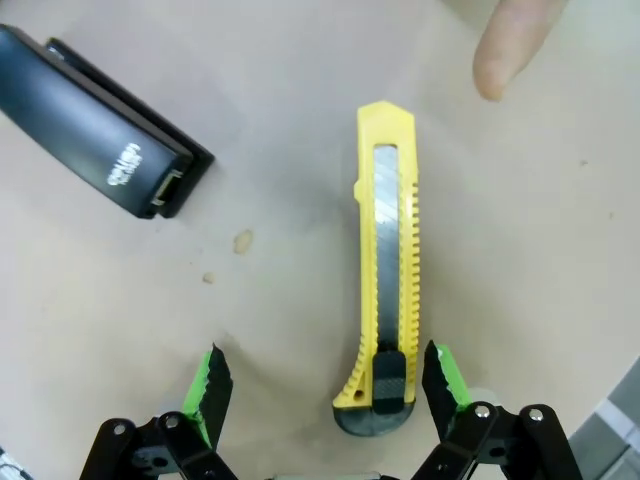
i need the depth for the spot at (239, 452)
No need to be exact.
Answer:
about 7 in
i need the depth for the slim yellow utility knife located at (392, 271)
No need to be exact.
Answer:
about 6 in
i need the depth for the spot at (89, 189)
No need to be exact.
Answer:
about 6 in
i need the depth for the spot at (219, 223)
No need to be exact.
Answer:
about 6 in
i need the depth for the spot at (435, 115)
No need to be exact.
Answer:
about 6 in
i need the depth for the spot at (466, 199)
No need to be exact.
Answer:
about 6 in
